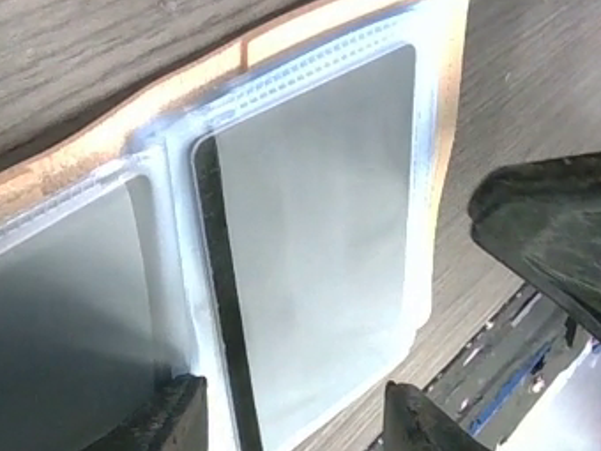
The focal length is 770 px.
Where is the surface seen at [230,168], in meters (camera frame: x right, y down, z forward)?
(-0.012, -0.009, 0.129)

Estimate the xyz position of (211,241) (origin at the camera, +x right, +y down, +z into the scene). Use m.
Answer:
(-0.015, 0.003, 0.131)

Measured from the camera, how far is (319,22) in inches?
5.41

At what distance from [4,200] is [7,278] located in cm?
1.1

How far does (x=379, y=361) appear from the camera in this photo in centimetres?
19.6

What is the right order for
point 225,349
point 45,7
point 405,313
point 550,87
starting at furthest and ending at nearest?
point 550,87 → point 405,313 → point 225,349 → point 45,7

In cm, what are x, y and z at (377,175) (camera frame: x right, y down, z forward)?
(1.6, -1.0, 16.2)

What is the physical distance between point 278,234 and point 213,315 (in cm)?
2.0

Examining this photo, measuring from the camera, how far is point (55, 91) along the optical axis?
4.22 inches

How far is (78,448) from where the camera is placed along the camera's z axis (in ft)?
0.409

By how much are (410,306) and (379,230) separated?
3.6 cm

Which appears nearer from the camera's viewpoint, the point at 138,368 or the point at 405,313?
the point at 138,368

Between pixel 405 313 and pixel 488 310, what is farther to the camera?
pixel 488 310

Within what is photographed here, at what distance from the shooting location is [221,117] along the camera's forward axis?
0.406 feet

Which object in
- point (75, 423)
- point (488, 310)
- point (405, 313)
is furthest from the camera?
point (488, 310)

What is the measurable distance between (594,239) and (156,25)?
9.5 centimetres

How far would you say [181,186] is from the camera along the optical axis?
0.121 metres

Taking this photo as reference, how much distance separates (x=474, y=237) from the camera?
0.161 meters

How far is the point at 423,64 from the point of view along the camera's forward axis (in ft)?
0.521

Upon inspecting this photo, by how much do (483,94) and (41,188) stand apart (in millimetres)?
139

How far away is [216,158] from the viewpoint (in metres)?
0.125

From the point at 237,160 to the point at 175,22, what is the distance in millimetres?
24
